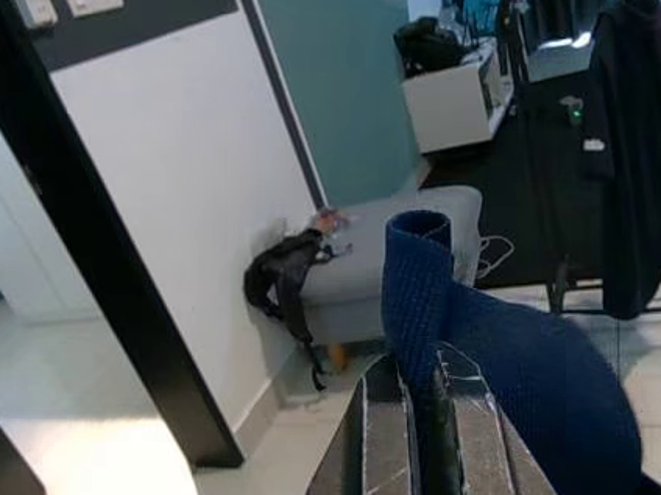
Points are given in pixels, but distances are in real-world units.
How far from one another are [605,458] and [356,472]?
66 mm

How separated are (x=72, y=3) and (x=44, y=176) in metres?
0.309

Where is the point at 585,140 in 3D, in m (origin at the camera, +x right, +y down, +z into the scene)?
(0.481, -0.202, 1.178)

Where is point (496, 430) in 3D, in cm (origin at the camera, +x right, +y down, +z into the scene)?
(2.1, 2.3, 7.7)

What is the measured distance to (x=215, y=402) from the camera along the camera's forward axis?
4.419 feet

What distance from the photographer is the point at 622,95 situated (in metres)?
1.147

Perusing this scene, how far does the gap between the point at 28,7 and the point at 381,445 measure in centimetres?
119.3

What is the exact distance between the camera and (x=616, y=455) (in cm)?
11.3

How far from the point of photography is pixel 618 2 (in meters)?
1.089

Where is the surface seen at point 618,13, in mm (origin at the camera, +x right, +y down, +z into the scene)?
(496, -405, 1083)

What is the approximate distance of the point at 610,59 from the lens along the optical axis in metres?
1.108

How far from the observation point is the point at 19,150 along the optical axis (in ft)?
3.829

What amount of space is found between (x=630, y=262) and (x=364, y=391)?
1336 millimetres

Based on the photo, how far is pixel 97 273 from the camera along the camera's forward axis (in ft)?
4.097

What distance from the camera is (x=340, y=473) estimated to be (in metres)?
0.074

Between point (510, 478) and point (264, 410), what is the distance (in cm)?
144.4

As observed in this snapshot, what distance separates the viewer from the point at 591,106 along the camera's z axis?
1.151m
